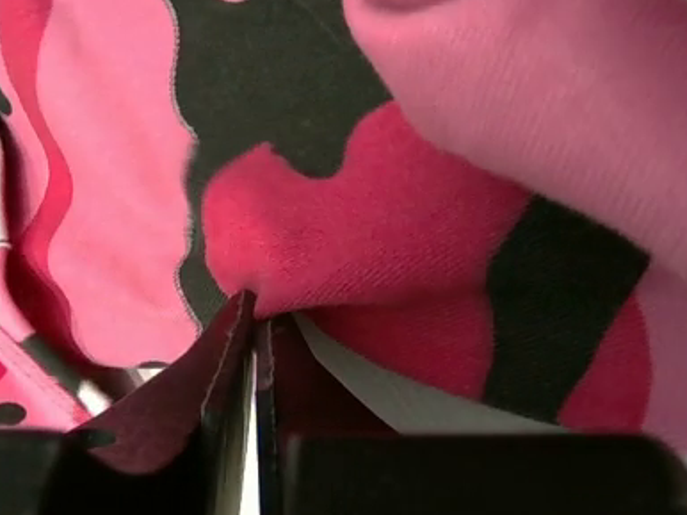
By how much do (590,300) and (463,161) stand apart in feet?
0.089

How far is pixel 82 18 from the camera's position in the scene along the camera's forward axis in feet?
0.538

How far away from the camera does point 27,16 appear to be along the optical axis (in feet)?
0.587

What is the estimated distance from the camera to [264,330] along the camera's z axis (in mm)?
123

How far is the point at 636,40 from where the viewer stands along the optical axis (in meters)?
0.082

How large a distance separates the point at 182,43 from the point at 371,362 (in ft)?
0.246

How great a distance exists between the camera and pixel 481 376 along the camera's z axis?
0.115 m

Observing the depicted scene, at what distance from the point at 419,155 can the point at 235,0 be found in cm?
5.0

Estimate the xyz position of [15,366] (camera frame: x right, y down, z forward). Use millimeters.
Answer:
(-102, 34, 210)

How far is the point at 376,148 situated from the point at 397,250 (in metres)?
0.017

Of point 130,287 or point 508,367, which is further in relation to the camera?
point 130,287

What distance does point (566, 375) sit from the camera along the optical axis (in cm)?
10.6

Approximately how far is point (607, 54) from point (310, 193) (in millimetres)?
58

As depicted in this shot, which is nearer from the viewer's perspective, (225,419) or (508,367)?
(225,419)

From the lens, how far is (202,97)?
14.1 cm

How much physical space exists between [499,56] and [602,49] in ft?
0.039

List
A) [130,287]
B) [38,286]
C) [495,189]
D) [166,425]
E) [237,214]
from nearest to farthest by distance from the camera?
[166,425] → [495,189] → [237,214] → [130,287] → [38,286]

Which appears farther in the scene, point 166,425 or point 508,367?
point 508,367

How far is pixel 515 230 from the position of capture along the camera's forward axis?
106 mm

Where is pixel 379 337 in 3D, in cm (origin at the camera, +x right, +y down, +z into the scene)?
(0.6, 1.4, 12.6)

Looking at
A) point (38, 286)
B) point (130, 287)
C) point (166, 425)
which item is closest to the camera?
point (166, 425)

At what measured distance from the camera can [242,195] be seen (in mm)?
136

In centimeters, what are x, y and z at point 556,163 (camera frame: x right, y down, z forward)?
(2.7, -1.2, 9.0)
